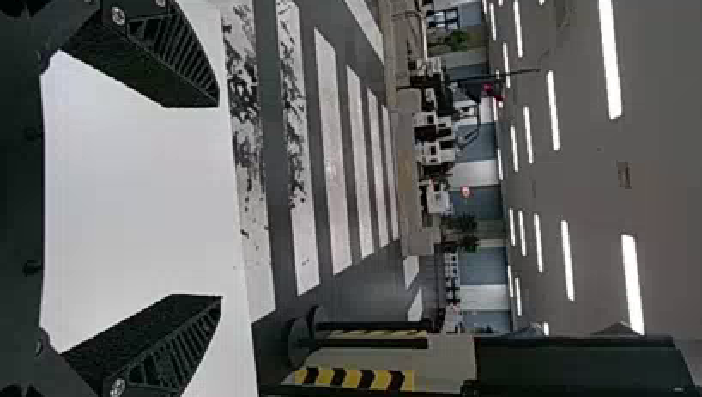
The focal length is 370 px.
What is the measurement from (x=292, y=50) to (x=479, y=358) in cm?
246.8

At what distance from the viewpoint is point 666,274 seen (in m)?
2.910

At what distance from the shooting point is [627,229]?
11.694ft

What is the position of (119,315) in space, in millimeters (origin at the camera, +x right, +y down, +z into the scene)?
(-294, 148, 472)

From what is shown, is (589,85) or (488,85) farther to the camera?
(488,85)

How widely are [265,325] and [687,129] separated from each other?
3.086m

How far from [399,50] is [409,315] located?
16.358 feet

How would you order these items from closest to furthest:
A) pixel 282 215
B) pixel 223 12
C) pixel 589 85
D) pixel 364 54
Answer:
pixel 223 12 < pixel 282 215 < pixel 589 85 < pixel 364 54

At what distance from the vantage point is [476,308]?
495.81 inches

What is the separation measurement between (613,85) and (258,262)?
12.140 feet

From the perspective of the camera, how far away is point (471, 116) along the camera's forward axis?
11.440m

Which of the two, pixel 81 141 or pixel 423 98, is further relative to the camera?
pixel 423 98

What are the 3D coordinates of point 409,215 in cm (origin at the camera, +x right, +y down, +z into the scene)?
(107.7, 31.7, 688.2)

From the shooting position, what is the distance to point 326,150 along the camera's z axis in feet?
11.240

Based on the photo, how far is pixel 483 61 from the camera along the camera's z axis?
12236 mm

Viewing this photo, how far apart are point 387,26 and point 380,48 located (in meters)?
0.545

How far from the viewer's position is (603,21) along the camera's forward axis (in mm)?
3656

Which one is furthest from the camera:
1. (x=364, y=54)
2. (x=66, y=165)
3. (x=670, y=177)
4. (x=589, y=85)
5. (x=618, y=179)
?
(x=364, y=54)

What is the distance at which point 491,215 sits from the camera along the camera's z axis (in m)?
12.244

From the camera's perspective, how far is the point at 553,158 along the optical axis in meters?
6.236

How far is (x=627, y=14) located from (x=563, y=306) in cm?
474.0

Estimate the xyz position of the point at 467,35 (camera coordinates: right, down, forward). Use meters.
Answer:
(3.882, -5.432, 12.306)

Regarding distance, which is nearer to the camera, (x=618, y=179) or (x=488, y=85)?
(x=618, y=179)
